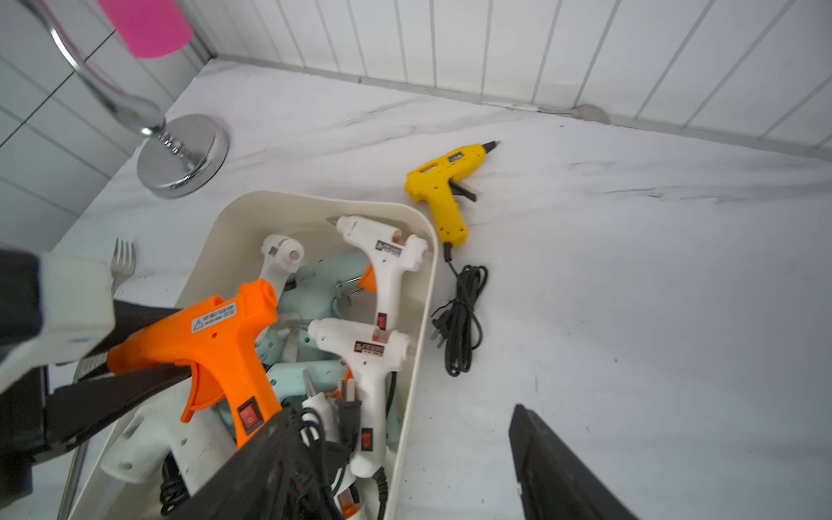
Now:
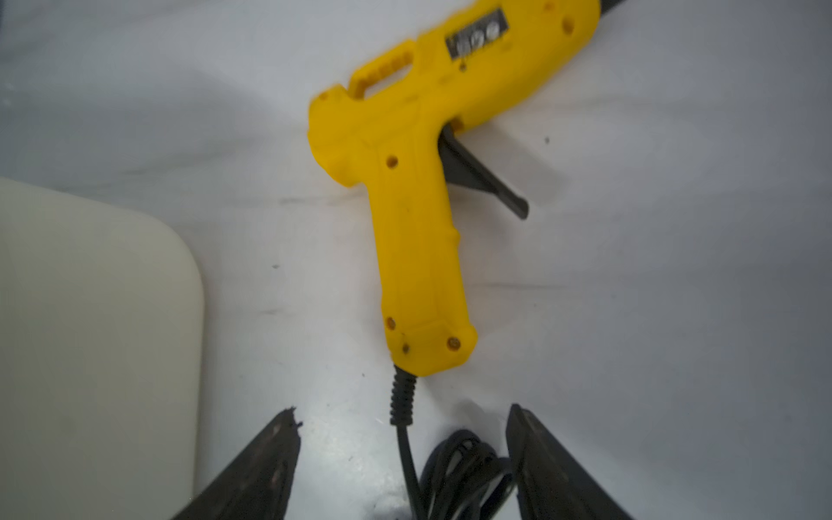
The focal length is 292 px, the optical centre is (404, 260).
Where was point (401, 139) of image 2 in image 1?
[437, 182]
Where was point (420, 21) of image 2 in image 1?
[433, 156]
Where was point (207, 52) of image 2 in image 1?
[347, 166]
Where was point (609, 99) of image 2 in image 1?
[493, 173]
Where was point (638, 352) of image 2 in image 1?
[515, 235]
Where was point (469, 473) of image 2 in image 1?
[472, 271]
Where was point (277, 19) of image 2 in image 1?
[379, 155]
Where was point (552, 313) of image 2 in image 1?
[489, 229]
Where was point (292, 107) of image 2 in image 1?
[388, 181]
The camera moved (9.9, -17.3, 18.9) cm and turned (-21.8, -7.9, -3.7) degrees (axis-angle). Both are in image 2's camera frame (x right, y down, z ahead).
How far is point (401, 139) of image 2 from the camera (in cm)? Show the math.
Same point in image 1: (437, 182)
Lens distortion: small, but non-square pixels can throw off triangulation
Estimated depth: about 10.6 cm
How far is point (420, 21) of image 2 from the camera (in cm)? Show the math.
Same point in image 1: (433, 156)
Lens distortion: small, but non-square pixels can throw off triangulation
Estimated depth: about 13.4 cm
